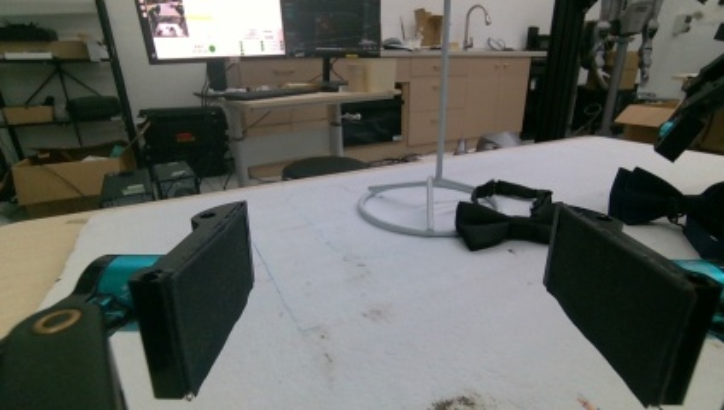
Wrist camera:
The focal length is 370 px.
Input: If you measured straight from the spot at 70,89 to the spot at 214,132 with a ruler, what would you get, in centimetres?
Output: 102.0cm.
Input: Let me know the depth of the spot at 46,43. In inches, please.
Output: 88.4in.
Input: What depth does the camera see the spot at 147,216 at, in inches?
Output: 14.1in.
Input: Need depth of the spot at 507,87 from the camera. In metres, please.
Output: 3.389m.
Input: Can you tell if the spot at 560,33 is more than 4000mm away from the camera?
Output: No.
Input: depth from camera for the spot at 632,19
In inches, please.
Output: 110.0in.
